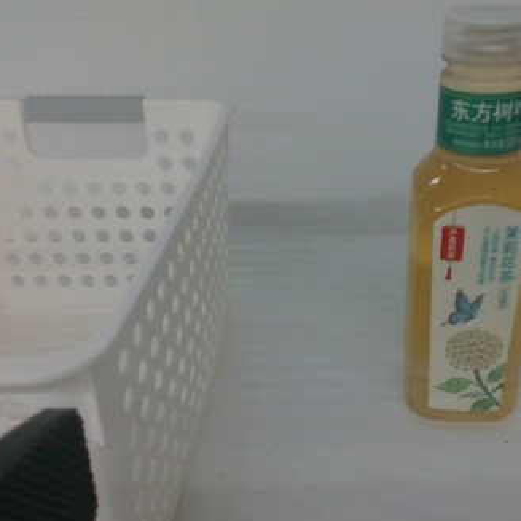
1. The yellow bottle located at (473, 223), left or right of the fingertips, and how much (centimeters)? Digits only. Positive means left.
-5.4
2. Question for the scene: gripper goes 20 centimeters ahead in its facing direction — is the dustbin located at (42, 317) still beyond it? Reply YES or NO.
YES.
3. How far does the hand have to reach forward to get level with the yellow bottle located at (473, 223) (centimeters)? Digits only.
20.1
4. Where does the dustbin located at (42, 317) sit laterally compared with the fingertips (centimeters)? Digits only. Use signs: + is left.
+19.9
